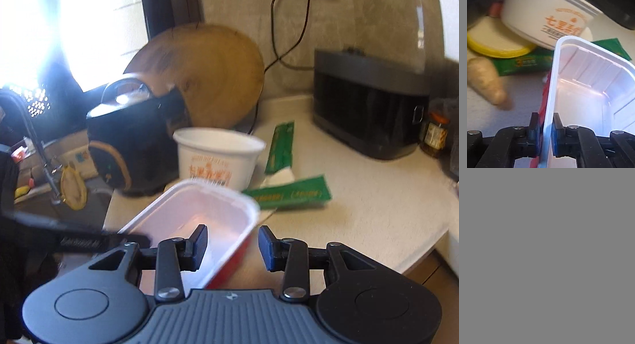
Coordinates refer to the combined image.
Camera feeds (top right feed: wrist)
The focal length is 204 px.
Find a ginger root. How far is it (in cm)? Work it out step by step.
Pixel: (485, 79)
Endpoints: (472, 58), (494, 105)
Apparent span = sqrt((494 - 472)^2 + (105 - 58)^2) = 52 px
Physical span ≈ 5.7 cm
Depth = focal length * physical span / apparent span = 204 * 5.7 / 52 = 22.4 cm
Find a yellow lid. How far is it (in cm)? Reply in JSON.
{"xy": [495, 41], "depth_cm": 26.4}
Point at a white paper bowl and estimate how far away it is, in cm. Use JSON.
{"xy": [542, 16], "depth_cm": 23.4}
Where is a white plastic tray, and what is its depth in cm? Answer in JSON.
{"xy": [596, 95], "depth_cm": 23.5}
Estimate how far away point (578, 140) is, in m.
0.092
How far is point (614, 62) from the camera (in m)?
0.213
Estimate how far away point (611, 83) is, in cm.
22.7
